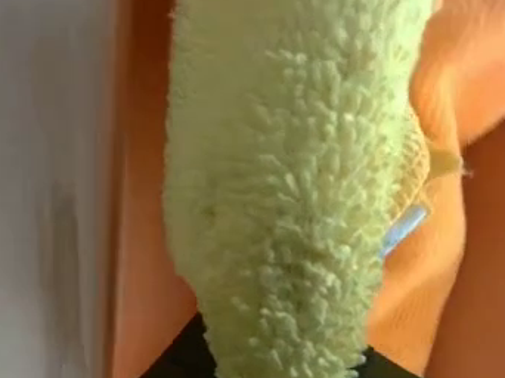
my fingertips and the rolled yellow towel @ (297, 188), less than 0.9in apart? nope
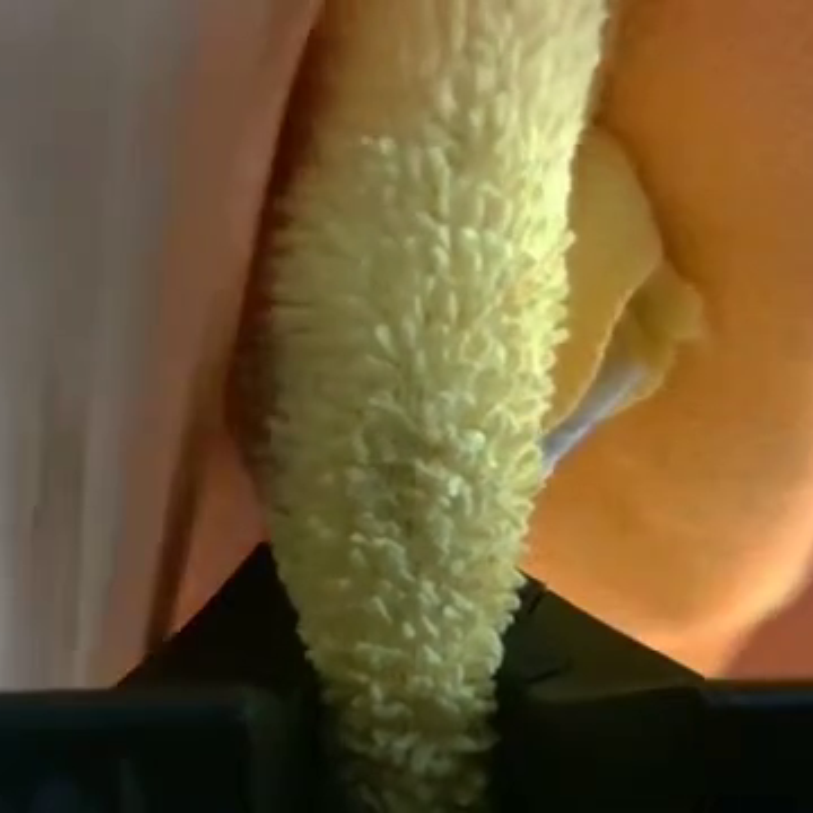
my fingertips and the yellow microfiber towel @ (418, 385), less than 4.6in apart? yep
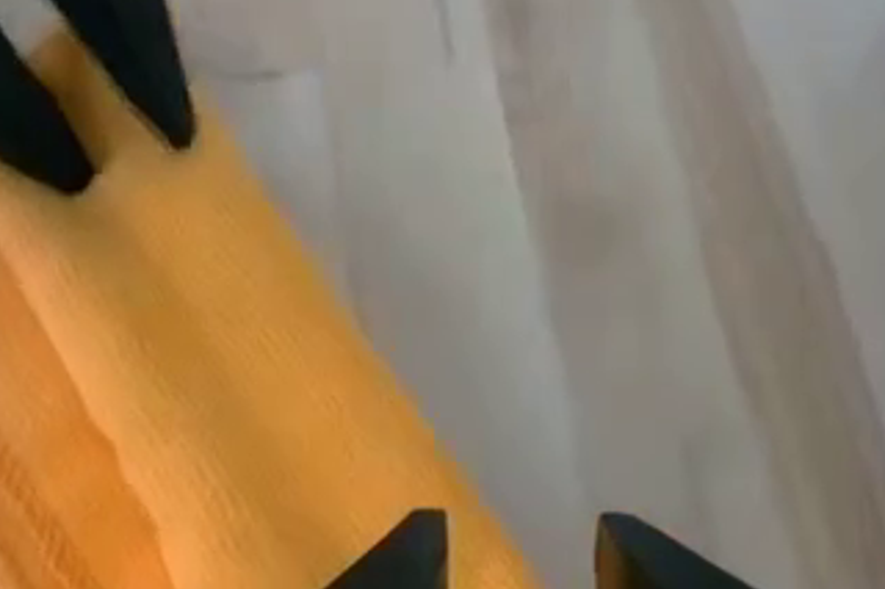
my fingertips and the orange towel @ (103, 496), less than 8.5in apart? yep
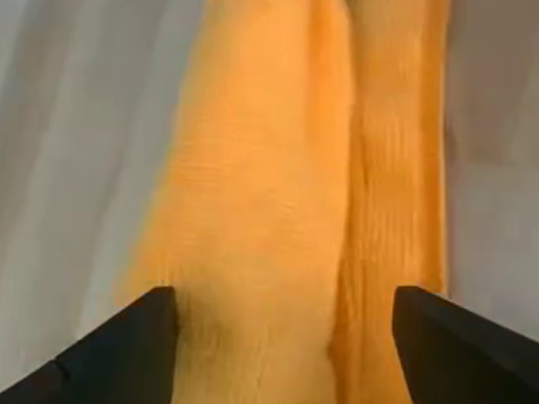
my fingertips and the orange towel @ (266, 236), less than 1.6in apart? yep
